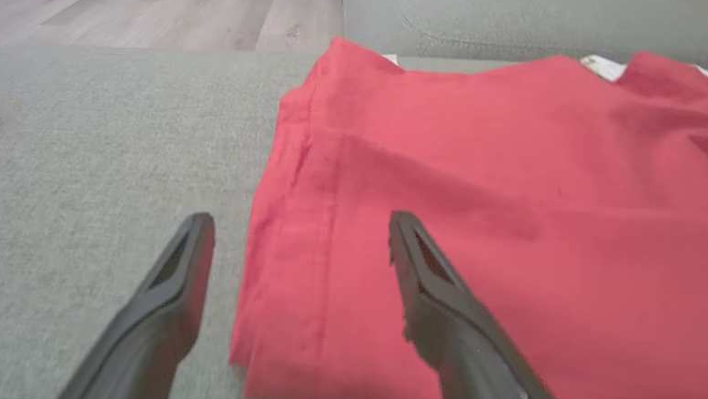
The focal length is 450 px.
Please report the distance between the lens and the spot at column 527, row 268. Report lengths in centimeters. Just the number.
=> 15.5
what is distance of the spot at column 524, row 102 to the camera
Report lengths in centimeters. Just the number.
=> 25.6
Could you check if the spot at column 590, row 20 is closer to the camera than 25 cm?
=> nope
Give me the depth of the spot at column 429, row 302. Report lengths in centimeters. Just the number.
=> 8.3
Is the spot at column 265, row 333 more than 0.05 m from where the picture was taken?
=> yep
